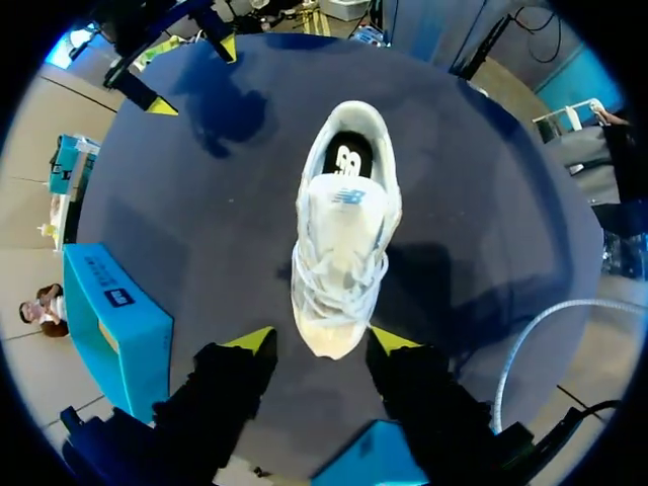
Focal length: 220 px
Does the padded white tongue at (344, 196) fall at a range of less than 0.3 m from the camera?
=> yes
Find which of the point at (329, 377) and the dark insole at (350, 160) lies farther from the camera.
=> the point at (329, 377)
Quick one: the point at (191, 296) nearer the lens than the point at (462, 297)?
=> no
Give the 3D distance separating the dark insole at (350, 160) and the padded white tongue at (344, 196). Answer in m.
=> about 0.082 m
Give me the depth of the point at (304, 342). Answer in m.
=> about 0.287 m
